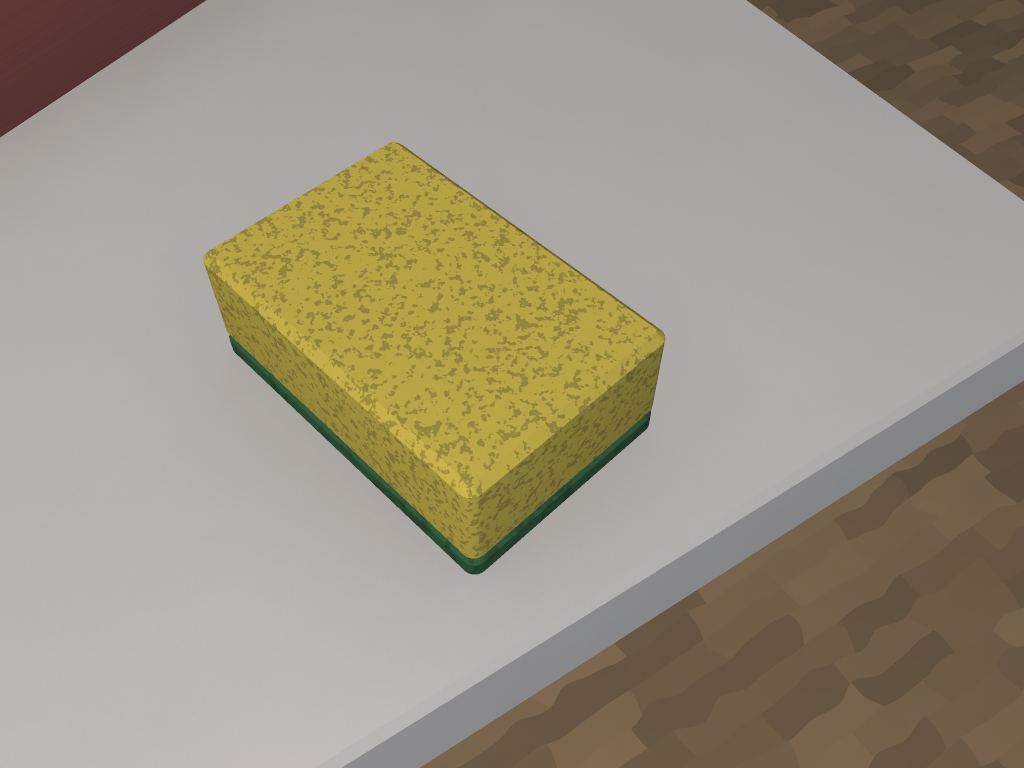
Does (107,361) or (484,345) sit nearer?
(484,345)

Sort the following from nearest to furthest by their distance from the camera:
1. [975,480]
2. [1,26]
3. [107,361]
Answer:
[107,361], [1,26], [975,480]

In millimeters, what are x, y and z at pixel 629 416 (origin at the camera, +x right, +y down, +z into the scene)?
(25, 7, 216)

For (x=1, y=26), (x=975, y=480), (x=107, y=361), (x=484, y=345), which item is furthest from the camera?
(x=975, y=480)

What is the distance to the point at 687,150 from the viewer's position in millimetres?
288

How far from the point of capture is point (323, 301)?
0.687 feet

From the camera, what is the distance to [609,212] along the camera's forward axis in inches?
10.75

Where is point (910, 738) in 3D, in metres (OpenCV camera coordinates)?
(0.329, 0.292, 0.846)

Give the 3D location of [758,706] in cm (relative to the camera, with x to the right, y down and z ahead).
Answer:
(20.7, 27.1, 86.2)

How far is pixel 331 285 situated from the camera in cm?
21.2

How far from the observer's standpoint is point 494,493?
0.188 m

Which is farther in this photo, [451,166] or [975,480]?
[975,480]

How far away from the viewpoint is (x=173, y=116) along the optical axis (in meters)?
0.297

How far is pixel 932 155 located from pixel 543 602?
0.576 ft

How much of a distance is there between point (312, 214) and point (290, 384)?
38 millimetres

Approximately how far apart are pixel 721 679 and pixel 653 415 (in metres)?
0.704

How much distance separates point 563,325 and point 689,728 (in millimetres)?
723

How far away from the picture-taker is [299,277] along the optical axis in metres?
0.213

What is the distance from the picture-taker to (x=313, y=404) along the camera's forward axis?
0.719 ft

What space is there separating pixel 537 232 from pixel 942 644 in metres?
0.775

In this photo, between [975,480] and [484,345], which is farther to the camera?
[975,480]

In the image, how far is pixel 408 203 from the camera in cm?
22.7

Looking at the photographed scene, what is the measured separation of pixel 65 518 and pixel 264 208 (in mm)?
99
